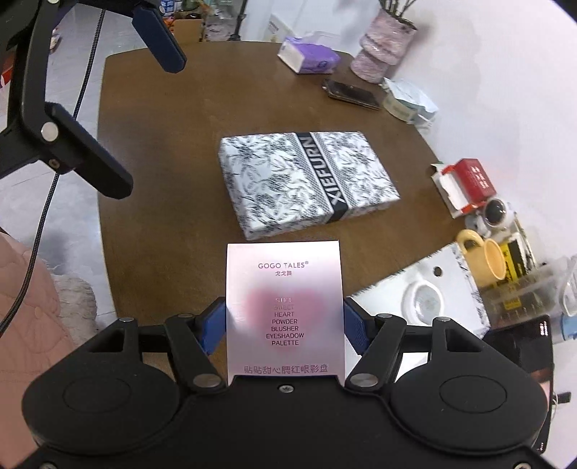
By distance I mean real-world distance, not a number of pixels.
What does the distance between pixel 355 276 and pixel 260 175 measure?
0.20 meters

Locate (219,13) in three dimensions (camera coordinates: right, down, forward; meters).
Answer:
(-0.490, -1.706, 1.492)

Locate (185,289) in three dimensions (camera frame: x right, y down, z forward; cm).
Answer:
(-12.2, 6.6, 31.2)

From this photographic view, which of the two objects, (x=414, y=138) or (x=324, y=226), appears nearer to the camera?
(x=324, y=226)

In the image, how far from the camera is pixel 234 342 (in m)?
0.13

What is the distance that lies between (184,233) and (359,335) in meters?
0.29

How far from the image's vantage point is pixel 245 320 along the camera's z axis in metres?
0.13

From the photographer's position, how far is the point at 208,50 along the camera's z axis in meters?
0.54

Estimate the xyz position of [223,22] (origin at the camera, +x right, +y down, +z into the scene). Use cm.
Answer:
(-46.1, -162.4, 152.7)

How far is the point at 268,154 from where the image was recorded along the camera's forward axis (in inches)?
15.41

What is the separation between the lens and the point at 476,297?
1.083 feet

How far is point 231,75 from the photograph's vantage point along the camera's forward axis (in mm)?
514

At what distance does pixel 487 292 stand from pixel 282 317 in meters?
0.58

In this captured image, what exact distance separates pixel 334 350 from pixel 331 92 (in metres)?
0.60

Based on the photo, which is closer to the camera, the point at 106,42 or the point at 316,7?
the point at 316,7

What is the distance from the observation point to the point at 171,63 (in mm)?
142

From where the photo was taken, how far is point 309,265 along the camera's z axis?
141 millimetres

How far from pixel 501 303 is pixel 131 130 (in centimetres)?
79.8

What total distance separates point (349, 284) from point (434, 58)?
0.67m

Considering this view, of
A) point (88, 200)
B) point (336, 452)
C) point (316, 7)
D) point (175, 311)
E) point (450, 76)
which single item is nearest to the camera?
point (336, 452)

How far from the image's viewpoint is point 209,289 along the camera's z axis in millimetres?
322

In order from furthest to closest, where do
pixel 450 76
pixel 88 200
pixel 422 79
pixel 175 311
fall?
pixel 88 200
pixel 422 79
pixel 450 76
pixel 175 311

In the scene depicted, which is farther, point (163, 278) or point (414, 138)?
point (414, 138)
